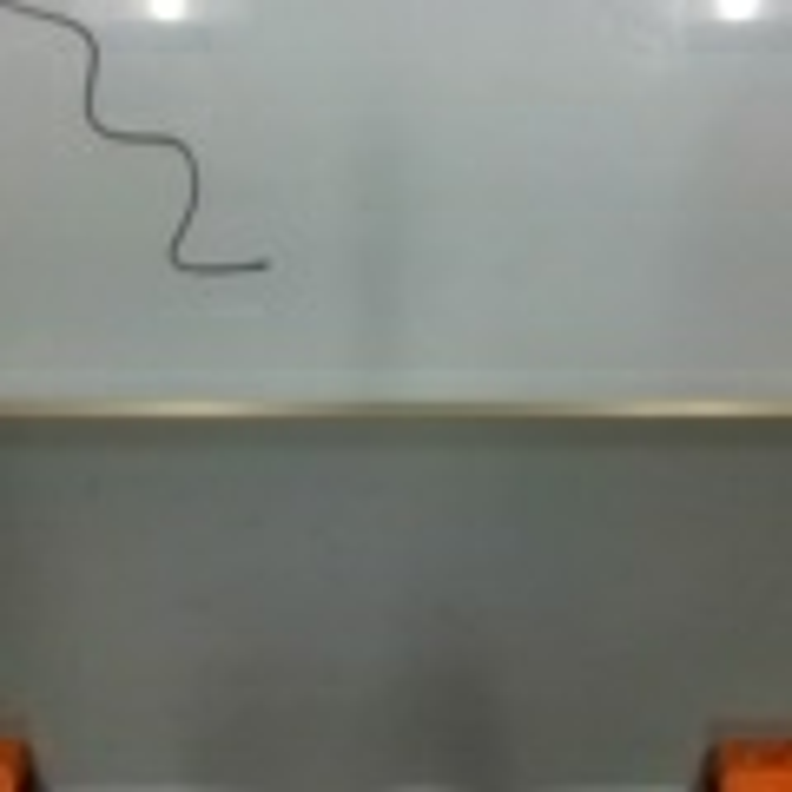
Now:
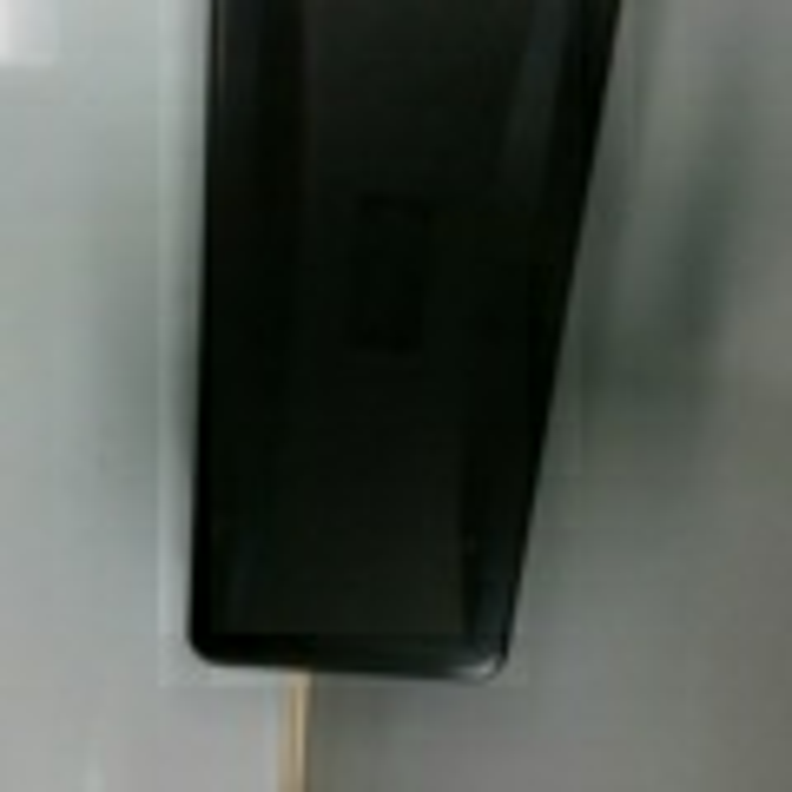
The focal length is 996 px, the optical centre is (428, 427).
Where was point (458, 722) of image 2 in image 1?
out of view
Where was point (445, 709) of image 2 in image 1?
out of view
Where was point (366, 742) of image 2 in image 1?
out of view
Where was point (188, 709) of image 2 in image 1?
out of view
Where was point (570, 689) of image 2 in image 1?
out of view
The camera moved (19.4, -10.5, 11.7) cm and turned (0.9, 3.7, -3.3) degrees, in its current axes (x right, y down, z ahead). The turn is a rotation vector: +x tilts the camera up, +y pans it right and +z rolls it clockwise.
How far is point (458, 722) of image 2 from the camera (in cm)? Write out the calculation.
In image 1: out of view, so can't triangulate
Depth by eye ≈ 21.2 cm
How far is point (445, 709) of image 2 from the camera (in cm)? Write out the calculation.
In image 1: out of view, so can't triangulate
Depth by eye ≈ 21.0 cm
